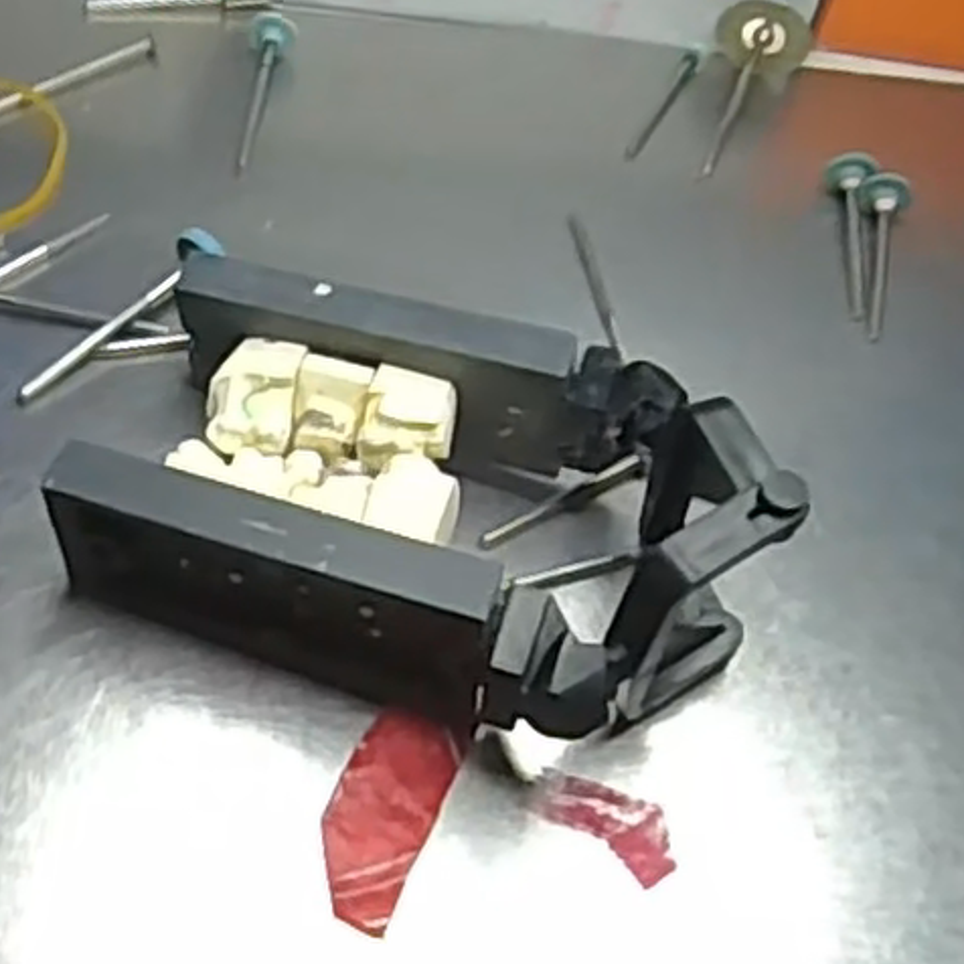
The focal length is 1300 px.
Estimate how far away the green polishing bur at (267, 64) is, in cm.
27.9
